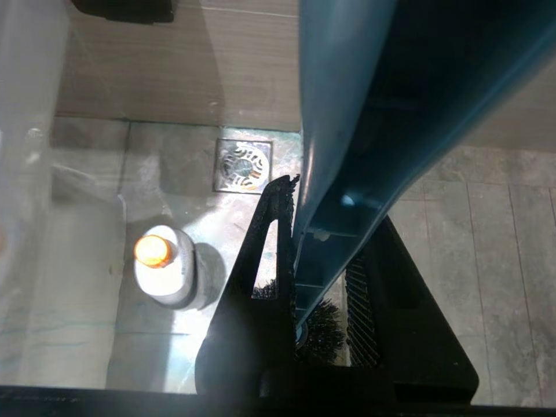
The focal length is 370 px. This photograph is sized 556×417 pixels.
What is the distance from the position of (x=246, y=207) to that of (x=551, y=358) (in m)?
0.580

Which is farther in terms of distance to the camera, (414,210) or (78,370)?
(414,210)

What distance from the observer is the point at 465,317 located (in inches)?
24.25

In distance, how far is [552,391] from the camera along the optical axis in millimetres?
592

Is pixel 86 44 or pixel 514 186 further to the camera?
pixel 514 186

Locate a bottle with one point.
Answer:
(164, 267)

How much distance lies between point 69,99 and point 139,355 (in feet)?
1.434

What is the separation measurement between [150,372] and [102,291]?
148mm

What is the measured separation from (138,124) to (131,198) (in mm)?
147

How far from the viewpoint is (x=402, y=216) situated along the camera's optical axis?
2.172 feet

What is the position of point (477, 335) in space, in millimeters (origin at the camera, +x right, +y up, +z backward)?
(333, -212, -609)

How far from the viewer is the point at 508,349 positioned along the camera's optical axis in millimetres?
607

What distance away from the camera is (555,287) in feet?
2.126

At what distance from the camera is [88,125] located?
68.8 cm

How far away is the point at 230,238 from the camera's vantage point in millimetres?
648

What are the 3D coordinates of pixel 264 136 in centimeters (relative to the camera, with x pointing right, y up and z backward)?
(-2.5, 13.8, -70.9)

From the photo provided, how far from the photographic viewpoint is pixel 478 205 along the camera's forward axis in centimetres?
68.1
